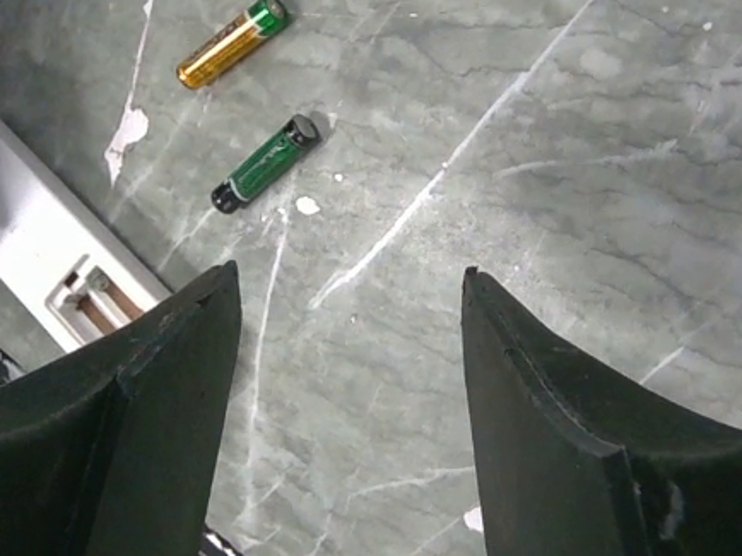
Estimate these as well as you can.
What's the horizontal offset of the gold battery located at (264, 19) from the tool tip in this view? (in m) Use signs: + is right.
-0.028
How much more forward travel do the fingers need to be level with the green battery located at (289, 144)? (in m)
0.073
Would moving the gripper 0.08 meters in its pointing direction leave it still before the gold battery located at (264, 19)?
Yes.
